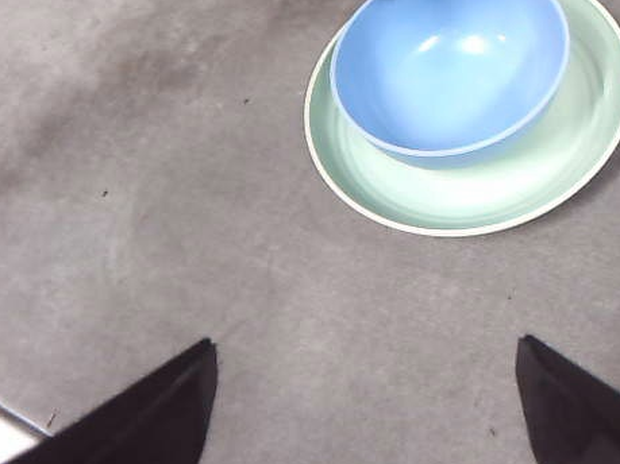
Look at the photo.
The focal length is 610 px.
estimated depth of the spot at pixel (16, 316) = 44.1 cm
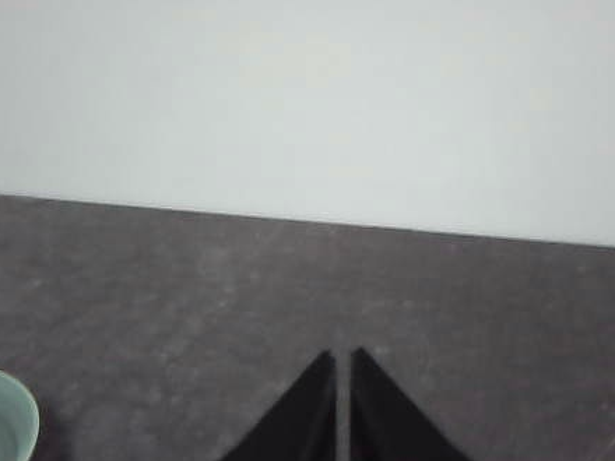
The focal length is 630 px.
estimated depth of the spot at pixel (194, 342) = 51.3 cm
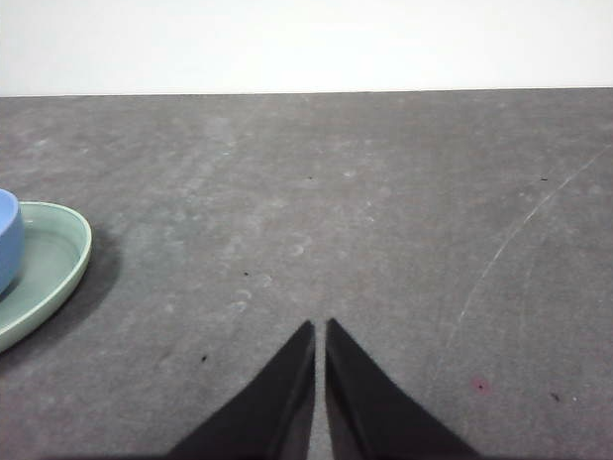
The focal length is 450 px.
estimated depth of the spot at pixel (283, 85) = 70.3 cm
